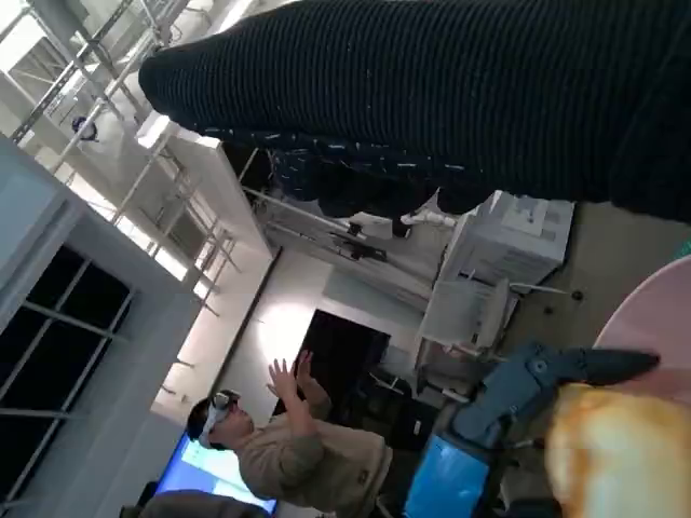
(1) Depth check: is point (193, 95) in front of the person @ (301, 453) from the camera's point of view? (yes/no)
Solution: Yes.
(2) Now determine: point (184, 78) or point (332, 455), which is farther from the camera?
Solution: Point (332, 455).
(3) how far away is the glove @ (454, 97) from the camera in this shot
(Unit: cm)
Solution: Around 9.9 cm.
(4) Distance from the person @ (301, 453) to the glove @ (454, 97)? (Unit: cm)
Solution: Around 131.7 cm.
